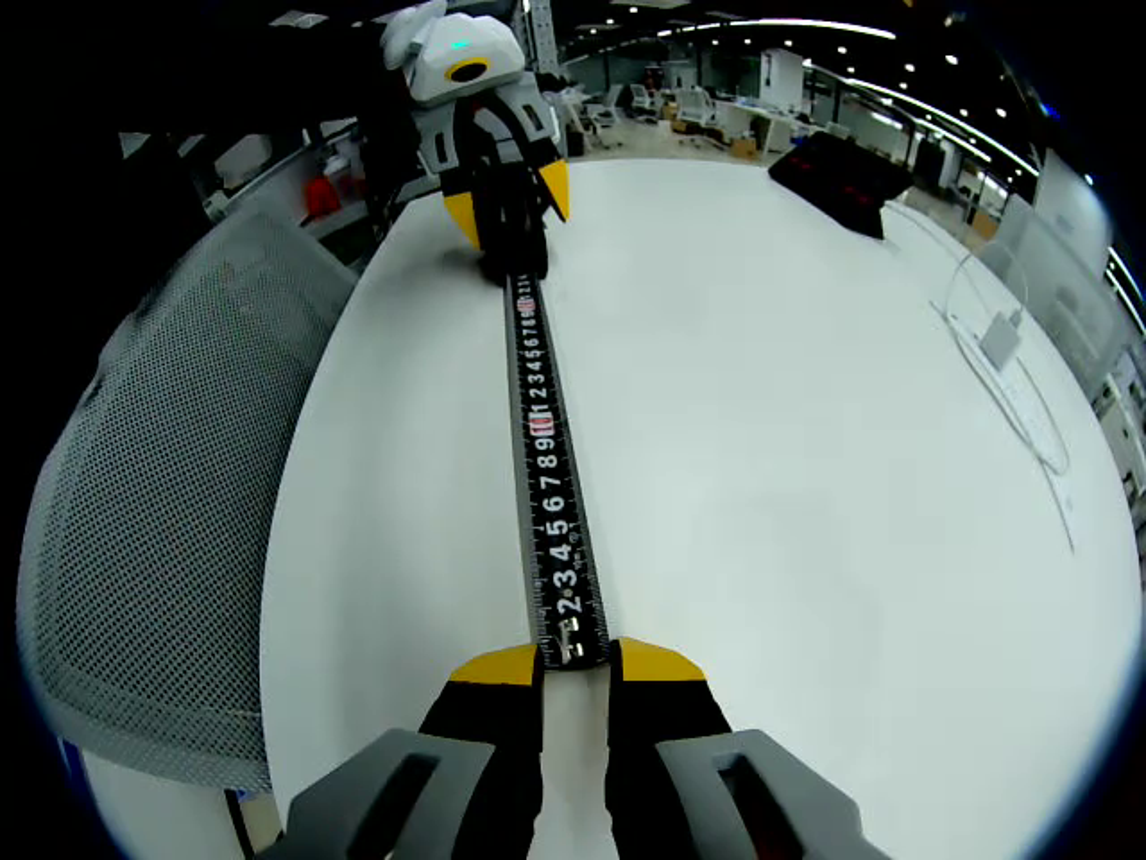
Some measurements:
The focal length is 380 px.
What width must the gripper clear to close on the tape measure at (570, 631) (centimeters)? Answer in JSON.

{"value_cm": 2.4}

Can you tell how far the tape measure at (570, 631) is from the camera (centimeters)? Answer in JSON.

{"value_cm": 11.8}

